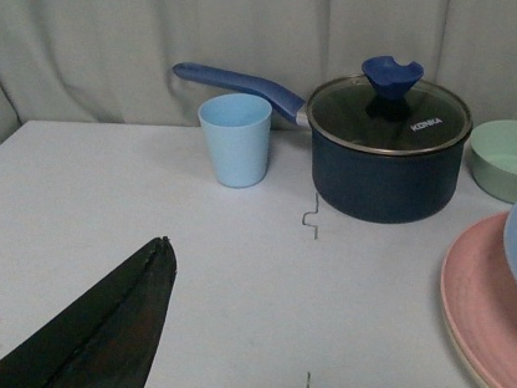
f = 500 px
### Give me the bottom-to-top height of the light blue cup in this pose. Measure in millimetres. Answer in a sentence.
I'd say 84 mm.

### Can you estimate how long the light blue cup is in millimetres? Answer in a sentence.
I'd say 103 mm.

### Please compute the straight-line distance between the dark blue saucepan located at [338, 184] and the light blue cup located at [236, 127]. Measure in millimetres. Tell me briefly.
roughly 116 mm

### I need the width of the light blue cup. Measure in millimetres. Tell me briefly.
About 64 mm across.

